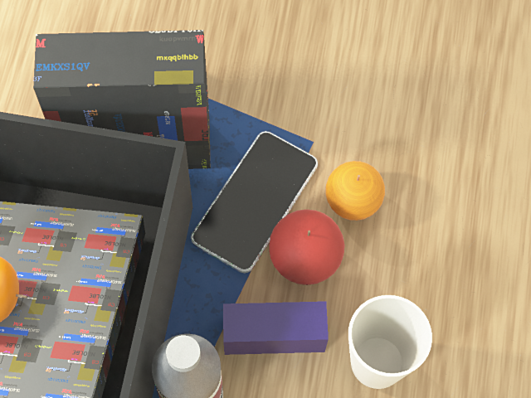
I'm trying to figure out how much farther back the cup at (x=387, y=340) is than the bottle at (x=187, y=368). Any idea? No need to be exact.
20 centimeters

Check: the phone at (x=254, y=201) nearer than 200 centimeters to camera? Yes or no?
yes

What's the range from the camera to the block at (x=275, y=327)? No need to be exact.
111 centimeters

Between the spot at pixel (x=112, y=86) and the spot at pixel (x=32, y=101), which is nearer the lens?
the spot at pixel (x=112, y=86)

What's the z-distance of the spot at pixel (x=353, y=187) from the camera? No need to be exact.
116 centimeters

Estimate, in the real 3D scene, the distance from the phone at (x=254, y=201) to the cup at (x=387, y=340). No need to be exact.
21 centimeters

